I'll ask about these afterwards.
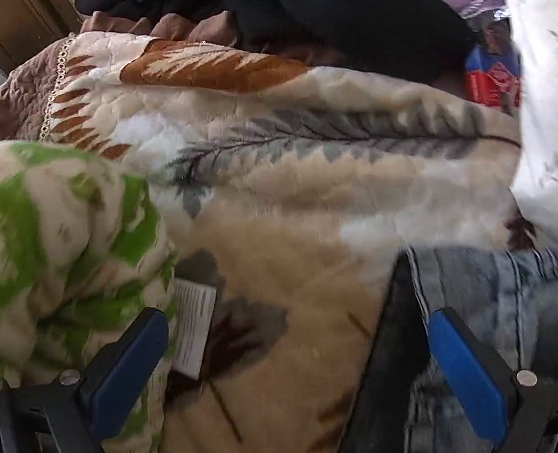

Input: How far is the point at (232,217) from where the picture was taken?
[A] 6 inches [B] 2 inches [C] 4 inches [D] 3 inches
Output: [A] 6 inches
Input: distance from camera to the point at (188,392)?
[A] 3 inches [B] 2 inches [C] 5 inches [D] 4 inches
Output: [C] 5 inches
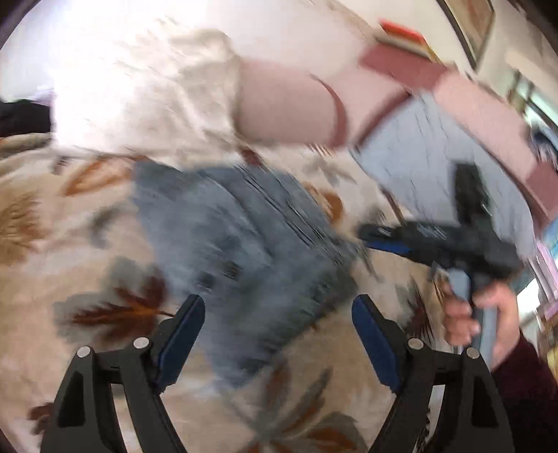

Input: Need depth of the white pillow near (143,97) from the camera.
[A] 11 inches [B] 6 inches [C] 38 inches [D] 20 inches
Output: [A] 11 inches
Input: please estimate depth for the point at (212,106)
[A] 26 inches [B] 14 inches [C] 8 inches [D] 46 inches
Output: [B] 14 inches
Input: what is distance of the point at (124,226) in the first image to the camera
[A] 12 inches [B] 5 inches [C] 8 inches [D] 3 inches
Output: [B] 5 inches
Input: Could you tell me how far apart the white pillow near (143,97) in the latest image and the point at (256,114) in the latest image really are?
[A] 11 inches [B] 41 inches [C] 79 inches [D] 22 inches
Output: [A] 11 inches
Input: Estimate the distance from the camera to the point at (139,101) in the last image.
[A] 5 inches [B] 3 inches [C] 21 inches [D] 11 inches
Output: [D] 11 inches
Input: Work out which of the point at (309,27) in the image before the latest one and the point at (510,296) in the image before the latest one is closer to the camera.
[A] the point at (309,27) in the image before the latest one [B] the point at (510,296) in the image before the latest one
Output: [B] the point at (510,296) in the image before the latest one
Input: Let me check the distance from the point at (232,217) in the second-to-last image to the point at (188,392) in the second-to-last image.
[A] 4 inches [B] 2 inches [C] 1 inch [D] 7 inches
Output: [A] 4 inches
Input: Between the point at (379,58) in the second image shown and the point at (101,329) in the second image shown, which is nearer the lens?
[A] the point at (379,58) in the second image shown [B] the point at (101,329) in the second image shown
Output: [B] the point at (101,329) in the second image shown
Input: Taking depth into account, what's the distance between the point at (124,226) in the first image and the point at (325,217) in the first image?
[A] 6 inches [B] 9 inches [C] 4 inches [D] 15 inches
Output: [C] 4 inches
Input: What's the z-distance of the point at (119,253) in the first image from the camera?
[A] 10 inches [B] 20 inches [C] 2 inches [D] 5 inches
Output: [D] 5 inches
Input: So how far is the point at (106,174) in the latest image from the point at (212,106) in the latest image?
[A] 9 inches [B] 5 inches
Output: [A] 9 inches
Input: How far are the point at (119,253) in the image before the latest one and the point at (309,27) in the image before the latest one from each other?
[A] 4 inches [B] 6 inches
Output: [B] 6 inches
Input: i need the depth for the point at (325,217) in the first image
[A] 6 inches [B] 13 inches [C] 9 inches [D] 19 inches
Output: [A] 6 inches
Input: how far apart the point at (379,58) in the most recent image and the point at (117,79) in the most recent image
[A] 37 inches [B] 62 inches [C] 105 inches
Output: [A] 37 inches
